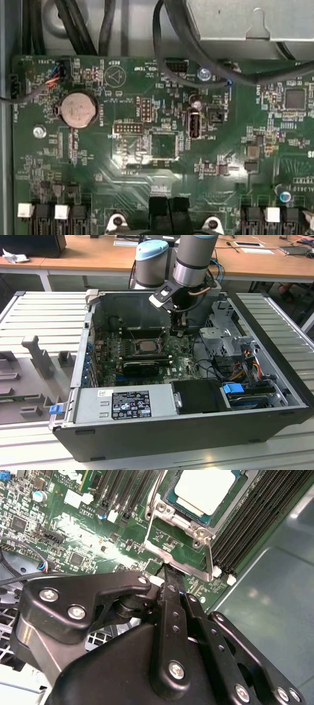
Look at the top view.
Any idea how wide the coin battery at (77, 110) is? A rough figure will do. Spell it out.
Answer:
two centimetres
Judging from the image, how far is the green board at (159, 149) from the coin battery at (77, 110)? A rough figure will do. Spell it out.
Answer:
five centimetres
